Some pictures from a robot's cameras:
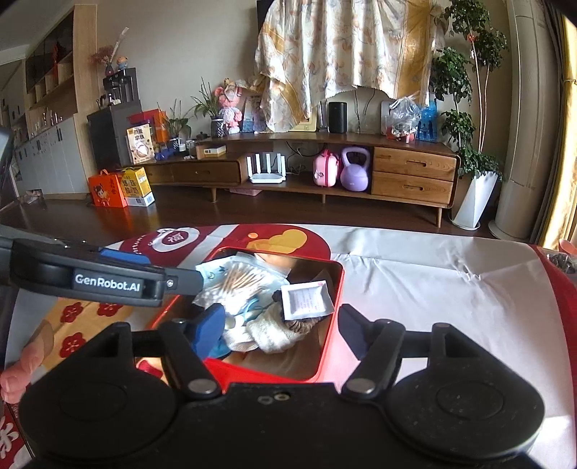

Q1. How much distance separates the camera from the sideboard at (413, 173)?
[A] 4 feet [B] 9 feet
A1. [A] 4 feet

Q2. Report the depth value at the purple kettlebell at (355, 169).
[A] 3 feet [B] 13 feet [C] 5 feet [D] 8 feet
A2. [C] 5 feet

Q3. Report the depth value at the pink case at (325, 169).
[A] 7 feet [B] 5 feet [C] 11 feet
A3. [B] 5 feet

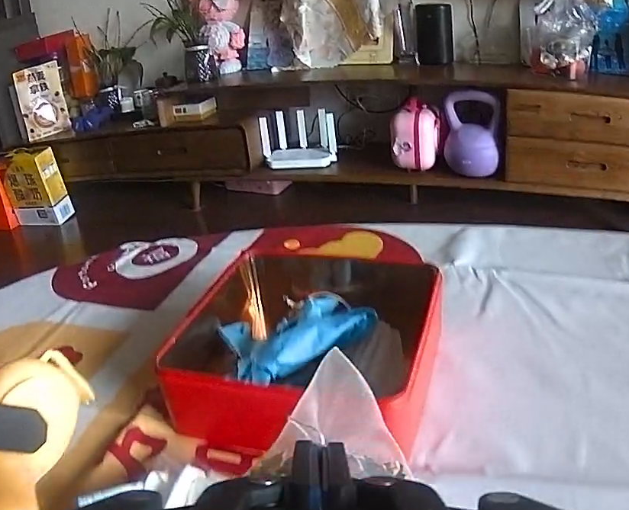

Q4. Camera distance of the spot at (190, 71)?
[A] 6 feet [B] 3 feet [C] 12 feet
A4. [A] 6 feet

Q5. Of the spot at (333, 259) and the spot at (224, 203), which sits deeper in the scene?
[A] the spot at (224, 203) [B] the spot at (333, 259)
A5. [A] the spot at (224, 203)

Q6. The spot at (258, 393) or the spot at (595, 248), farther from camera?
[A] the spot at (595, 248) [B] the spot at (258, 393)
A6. [A] the spot at (595, 248)

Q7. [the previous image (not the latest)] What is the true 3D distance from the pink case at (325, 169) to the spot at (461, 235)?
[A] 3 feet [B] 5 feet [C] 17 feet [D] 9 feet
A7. [A] 3 feet

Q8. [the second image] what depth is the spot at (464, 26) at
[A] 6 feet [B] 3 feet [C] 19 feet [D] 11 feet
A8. [A] 6 feet

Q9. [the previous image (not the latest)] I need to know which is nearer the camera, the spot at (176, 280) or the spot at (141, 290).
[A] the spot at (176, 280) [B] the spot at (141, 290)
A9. [B] the spot at (141, 290)

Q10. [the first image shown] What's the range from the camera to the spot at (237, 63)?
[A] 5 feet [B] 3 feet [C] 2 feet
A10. [A] 5 feet

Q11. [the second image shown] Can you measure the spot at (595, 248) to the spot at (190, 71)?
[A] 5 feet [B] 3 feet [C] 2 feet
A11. [A] 5 feet

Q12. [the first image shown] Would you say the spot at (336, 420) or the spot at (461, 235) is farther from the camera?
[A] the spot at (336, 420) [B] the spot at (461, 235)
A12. [B] the spot at (461, 235)

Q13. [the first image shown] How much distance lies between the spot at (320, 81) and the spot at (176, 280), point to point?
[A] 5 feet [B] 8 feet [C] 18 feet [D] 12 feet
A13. [A] 5 feet

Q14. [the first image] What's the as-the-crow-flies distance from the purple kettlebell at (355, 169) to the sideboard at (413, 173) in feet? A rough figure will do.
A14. 1 foot

